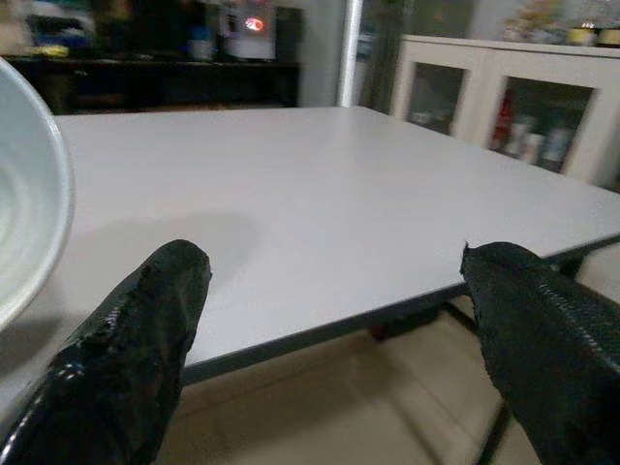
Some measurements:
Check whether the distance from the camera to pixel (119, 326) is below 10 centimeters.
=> yes
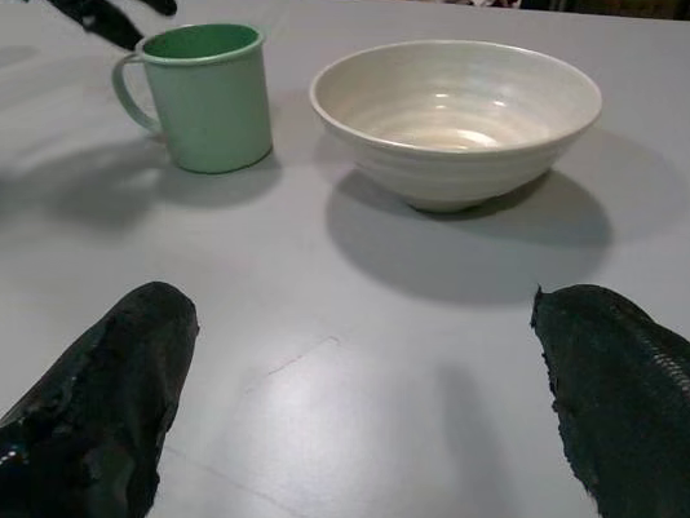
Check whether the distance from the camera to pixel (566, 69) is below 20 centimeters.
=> no
